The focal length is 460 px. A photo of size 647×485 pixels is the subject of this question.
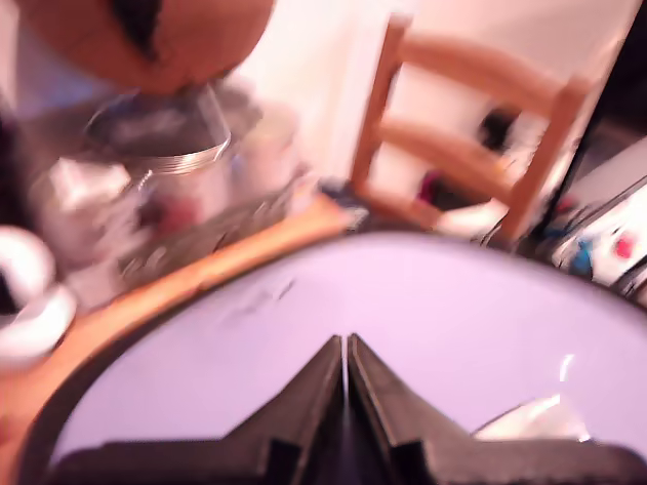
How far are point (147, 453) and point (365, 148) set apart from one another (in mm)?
821

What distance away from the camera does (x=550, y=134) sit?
23.55 inches

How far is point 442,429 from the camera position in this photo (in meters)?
0.080

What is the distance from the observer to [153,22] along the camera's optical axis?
0.355m

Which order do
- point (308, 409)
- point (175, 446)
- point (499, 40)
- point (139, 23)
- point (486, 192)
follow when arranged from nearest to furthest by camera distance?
point (175, 446)
point (308, 409)
point (139, 23)
point (486, 192)
point (499, 40)

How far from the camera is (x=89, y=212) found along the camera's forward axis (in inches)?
16.47

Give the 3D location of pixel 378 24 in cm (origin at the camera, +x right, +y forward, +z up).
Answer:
(9.5, 79.5, 37.4)

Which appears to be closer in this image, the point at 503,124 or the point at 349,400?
the point at 349,400

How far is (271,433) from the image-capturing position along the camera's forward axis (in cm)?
8.1

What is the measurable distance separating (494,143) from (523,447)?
1307 mm

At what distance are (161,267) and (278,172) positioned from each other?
0.568 ft

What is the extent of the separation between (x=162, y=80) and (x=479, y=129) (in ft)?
3.184

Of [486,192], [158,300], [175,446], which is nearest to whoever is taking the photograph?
[175,446]

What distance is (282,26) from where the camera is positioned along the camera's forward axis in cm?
68.7

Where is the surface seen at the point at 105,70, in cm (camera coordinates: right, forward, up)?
(-18.6, 39.9, 14.7)

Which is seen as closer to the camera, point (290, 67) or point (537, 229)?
point (290, 67)

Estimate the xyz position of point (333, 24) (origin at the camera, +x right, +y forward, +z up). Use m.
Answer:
(0.016, 0.739, 0.347)

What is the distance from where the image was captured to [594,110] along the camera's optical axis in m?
0.784

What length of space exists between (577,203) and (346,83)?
2.407ft

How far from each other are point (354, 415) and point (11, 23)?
1.932 ft

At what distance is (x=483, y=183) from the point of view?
70.0 centimetres

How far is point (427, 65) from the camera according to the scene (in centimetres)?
71.7

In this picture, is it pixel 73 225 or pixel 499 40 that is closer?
pixel 73 225
